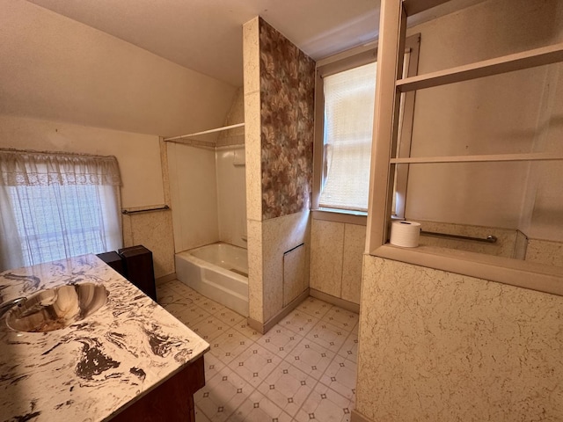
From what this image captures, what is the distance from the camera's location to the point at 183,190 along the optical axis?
115 inches

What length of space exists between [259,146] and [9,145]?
6.80ft

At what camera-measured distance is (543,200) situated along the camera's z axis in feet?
3.80

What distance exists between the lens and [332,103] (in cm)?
216

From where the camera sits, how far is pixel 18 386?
603 mm

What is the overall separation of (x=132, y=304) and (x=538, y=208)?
7.17 ft

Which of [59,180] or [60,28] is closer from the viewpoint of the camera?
[60,28]

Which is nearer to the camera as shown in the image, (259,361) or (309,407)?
(309,407)

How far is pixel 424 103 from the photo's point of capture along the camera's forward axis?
5.55 ft

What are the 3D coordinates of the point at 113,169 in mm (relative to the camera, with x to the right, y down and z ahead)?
(-1810, -451, 2283)

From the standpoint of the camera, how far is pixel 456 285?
0.87 m

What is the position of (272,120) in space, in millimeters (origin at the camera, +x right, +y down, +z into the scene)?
(-77, -755, 1771)

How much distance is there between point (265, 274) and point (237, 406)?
0.87m

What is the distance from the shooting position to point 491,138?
147cm

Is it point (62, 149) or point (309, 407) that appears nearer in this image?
point (309, 407)

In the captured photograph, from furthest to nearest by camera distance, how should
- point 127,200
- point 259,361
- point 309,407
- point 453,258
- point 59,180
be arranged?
1. point 127,200
2. point 59,180
3. point 259,361
4. point 309,407
5. point 453,258

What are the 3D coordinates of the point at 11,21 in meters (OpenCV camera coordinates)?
(-1.75, -1.23, 1.37)

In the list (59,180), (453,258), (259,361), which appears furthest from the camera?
(59,180)

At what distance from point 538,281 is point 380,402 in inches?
36.6

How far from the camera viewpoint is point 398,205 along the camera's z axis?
6.11 ft

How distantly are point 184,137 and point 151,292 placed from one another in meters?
1.86

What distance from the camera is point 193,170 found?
3.00 metres

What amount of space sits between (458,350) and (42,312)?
2.01m
